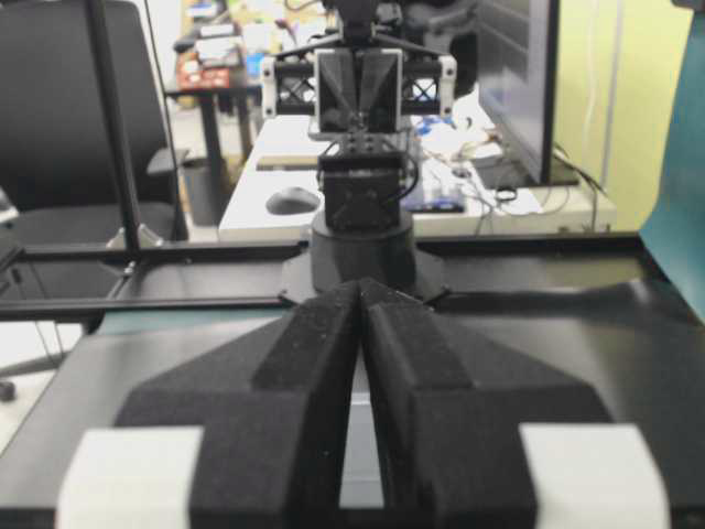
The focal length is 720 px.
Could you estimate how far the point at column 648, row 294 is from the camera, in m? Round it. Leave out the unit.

0.78

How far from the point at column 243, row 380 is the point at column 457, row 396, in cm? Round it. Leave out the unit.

3

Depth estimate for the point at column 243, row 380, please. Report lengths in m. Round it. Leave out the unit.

0.09

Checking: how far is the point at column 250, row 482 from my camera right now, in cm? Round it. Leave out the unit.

8

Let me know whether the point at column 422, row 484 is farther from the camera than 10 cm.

No

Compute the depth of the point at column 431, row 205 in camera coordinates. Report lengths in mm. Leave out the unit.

1190

